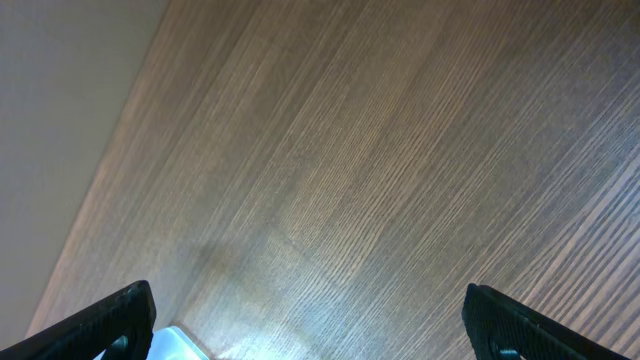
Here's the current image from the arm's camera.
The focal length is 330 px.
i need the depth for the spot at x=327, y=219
32.5 centimetres

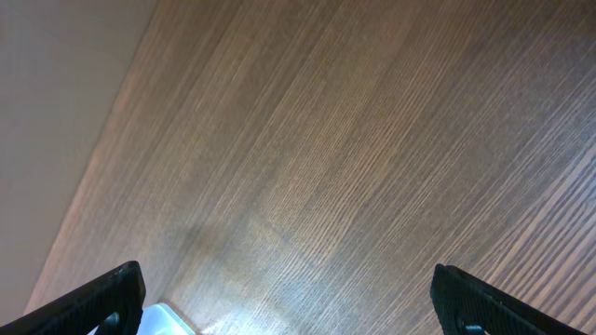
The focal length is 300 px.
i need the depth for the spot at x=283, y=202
33.4 centimetres

